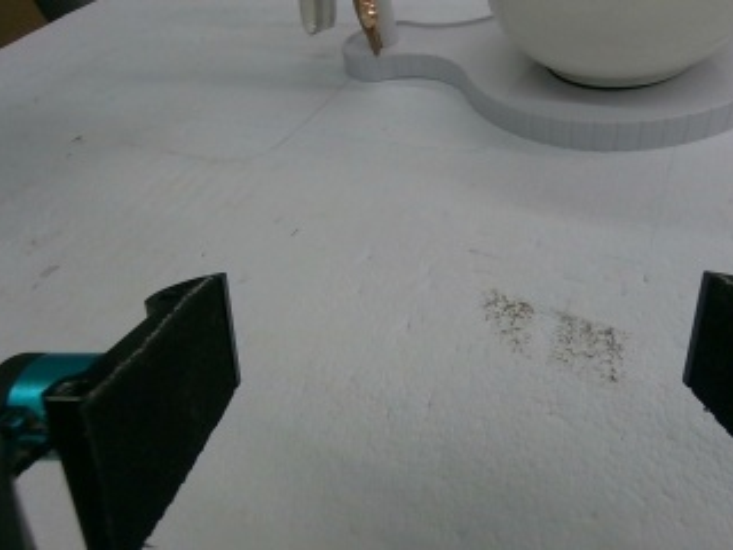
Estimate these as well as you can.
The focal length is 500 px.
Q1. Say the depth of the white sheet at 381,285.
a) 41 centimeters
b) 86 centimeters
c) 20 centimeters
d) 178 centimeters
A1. c) 20 centimeters

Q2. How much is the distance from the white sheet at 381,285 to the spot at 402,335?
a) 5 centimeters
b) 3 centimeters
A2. b) 3 centimeters

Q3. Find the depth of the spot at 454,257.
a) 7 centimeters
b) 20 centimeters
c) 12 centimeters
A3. b) 20 centimeters

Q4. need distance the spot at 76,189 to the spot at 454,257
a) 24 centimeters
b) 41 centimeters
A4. a) 24 centimeters

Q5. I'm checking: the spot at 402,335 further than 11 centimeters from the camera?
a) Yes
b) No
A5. a) Yes

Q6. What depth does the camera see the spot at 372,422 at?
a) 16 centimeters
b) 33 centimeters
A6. a) 16 centimeters

